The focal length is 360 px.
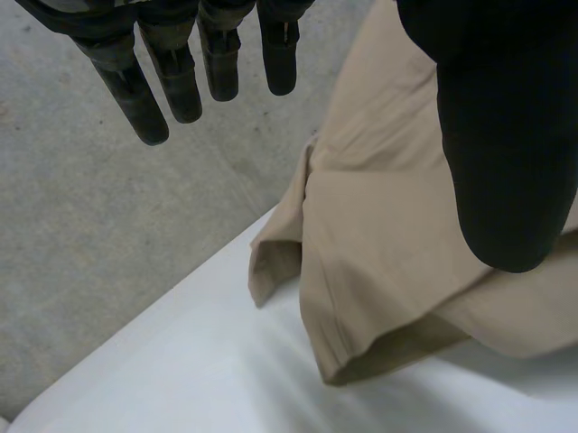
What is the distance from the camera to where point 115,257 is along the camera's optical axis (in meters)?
0.64

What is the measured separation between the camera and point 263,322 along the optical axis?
0.47 metres

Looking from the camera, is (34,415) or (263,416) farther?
(34,415)

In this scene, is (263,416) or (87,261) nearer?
(263,416)

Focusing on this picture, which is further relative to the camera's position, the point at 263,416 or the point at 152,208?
the point at 152,208

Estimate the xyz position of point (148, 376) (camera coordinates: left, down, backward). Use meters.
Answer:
(0.201, 0.224, -0.501)

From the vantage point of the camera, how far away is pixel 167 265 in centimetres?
67.8

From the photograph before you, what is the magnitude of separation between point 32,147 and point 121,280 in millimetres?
265

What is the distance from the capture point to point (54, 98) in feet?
1.90

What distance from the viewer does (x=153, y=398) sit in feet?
1.50

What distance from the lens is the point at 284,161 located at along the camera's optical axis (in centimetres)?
75.4

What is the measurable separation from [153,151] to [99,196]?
12.2 centimetres

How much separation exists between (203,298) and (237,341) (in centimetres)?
15.5

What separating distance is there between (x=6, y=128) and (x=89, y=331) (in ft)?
1.20

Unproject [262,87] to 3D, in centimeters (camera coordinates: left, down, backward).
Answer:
(5.6, -26.8, -71.9)

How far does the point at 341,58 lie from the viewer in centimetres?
78.4

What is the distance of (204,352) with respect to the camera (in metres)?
0.49

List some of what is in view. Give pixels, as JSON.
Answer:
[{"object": "shorts", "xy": [379, 234]}]
